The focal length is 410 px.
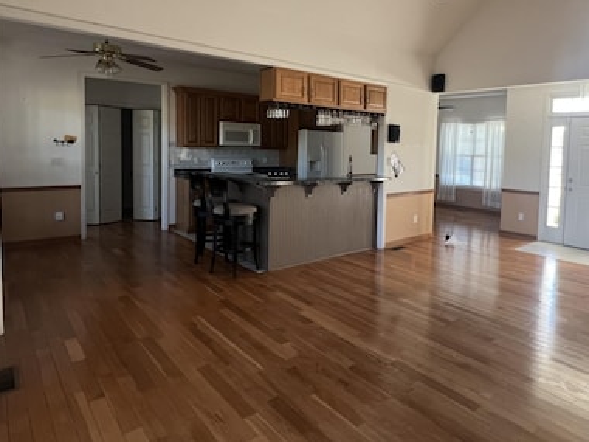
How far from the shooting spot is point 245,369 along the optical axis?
2.88 m

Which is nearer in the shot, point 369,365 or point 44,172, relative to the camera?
point 369,365

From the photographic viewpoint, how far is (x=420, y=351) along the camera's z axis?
2.97 m

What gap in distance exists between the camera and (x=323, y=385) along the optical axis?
8.70 ft

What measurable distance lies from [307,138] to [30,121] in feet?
12.3

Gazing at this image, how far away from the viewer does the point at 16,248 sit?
6185 mm

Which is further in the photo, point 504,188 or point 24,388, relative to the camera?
point 504,188

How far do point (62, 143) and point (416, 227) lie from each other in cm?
532

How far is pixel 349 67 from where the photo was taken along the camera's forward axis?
197 inches

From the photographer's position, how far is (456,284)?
4.30 meters

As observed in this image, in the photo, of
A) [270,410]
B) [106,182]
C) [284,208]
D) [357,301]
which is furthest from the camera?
[106,182]

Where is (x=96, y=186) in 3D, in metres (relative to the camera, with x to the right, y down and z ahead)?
(-3.23, -0.65, 7.60)

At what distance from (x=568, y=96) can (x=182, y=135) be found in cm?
607

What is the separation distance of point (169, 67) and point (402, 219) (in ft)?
14.1

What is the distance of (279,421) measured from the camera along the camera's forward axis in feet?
7.78

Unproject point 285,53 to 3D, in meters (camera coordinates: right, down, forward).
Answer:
(-0.07, -1.89, 4.47)

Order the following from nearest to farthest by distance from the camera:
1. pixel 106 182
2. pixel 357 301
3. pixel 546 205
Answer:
pixel 357 301
pixel 546 205
pixel 106 182

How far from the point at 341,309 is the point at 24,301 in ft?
9.23

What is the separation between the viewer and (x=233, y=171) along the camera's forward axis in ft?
23.6

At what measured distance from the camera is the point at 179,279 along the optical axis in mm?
4682

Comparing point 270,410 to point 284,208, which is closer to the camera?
point 270,410

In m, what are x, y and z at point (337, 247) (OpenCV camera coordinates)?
(0.62, 0.33, 5.54)

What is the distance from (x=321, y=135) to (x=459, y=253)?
2.74m
